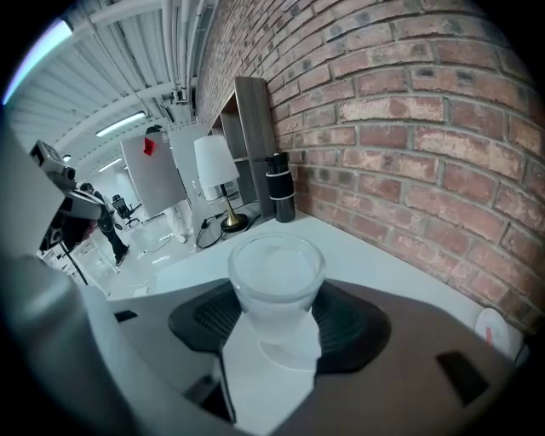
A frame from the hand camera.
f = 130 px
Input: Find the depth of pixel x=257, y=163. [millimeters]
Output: 497
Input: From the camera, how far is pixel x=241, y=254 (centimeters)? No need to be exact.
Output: 8
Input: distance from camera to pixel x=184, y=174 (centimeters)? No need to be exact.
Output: 130
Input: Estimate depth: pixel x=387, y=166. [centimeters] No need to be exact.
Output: 22
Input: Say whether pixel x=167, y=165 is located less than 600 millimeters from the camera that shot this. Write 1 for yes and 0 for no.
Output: 0
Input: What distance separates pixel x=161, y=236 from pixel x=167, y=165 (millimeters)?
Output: 2225
